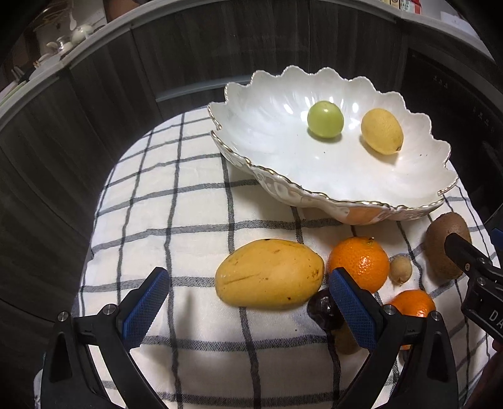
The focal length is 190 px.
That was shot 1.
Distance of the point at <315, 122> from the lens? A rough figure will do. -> ~0.21 meters
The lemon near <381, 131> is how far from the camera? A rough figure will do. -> ~0.17 meters
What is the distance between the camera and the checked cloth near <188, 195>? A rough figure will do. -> ~0.20 meters
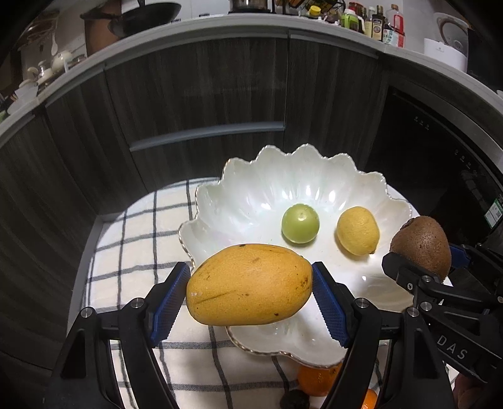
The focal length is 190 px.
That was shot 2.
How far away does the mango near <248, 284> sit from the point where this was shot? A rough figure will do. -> ~0.09 meters
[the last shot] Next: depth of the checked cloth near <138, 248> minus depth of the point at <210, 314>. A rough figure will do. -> ~0.16 meters
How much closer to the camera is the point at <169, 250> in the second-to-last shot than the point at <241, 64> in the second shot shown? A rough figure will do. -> 0.30 meters
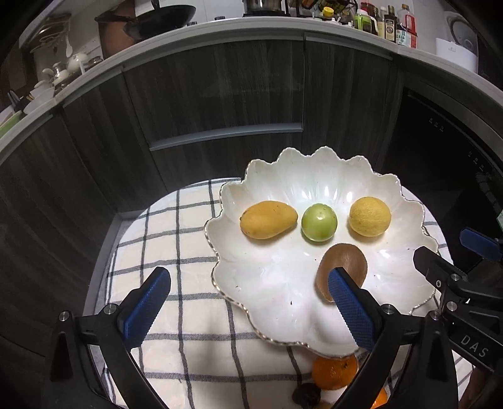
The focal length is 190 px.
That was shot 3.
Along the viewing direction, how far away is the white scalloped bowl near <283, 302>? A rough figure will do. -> ~0.20 meters
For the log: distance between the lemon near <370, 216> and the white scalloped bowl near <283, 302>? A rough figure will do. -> ~0.15 meters
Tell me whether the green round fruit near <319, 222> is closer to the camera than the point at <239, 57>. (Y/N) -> Y
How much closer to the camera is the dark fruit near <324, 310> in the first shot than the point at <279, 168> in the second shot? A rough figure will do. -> 0.18 meters
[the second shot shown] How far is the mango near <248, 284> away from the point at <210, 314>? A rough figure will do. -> ~0.03 meters
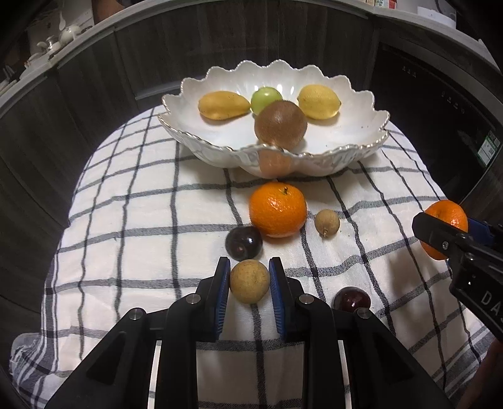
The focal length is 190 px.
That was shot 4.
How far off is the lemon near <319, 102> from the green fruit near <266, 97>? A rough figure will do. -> ~0.07 meters
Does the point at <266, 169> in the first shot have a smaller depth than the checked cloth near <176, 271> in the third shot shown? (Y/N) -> Y
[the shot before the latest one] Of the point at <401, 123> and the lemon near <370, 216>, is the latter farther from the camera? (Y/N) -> N
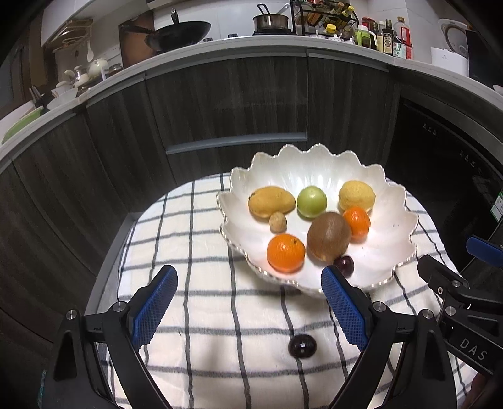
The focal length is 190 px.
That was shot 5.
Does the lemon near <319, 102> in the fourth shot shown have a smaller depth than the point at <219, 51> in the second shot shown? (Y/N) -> Y
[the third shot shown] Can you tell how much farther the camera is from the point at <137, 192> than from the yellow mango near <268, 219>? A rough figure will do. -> ~0.59 meters
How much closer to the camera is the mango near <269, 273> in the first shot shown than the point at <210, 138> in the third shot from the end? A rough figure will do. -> 0.54 meters
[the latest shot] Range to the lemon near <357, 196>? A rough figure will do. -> ~0.26 meters
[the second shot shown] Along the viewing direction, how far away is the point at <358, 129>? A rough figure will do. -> ~0.66 meters
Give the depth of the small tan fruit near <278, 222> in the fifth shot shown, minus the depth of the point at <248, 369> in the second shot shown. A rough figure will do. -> 0.12 meters
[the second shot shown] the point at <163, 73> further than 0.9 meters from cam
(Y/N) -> N
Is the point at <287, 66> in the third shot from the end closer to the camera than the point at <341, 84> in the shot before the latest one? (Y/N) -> N
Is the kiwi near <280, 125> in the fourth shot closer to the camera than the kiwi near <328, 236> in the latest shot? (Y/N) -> Y
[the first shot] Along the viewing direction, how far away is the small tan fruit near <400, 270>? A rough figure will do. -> ~0.12 meters
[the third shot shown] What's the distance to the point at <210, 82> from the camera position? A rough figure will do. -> ~0.51 meters
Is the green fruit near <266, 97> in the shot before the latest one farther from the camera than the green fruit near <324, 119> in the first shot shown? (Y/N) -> Y
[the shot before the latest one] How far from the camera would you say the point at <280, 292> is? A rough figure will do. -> ~0.08 meters
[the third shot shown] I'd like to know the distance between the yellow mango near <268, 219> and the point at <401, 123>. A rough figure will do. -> ~0.73 meters
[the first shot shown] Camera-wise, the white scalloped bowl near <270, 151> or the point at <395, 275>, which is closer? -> The point at <395, 275>
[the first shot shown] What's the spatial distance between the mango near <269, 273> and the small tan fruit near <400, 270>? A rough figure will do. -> ~0.11 meters
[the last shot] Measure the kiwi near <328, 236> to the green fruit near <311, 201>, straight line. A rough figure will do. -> ~0.07 meters
